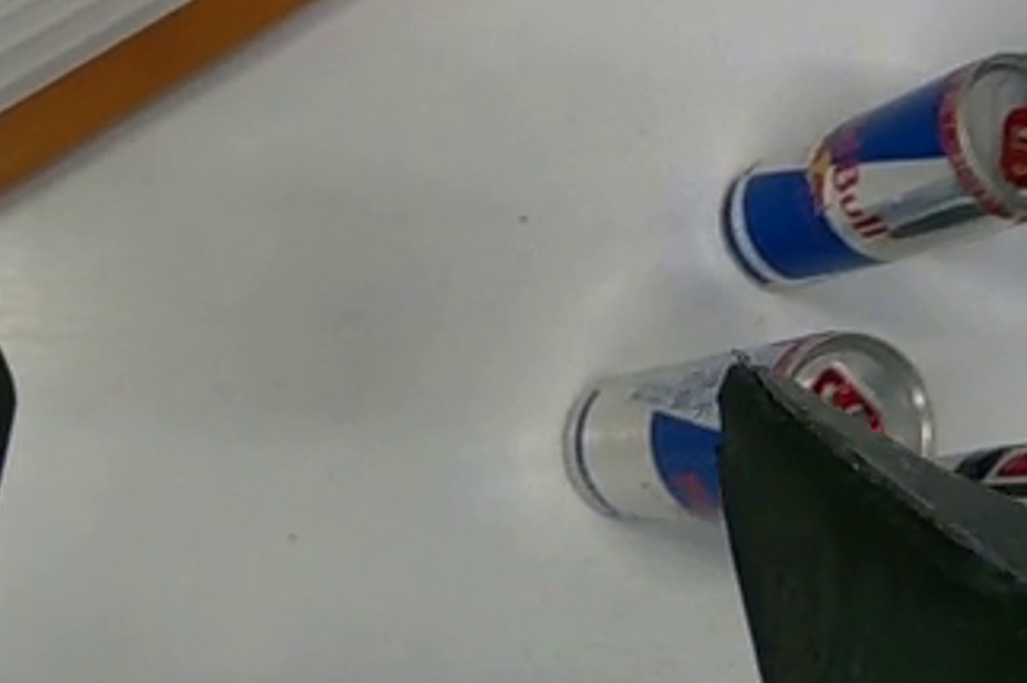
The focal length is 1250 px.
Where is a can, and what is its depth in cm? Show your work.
Location: (990, 147)
Endpoints: (884, 106), (930, 241)
Span in the image = √((930 − 884)² + (241 − 106)²) = 143 px
True span ≈ 4.5 cm
Distance = focal length × true span ÷ span in the image = 1250 × 4.5 ÷ 143 = 39.3 cm
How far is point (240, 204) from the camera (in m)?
0.429
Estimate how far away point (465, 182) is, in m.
0.457
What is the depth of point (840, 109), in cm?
51.6
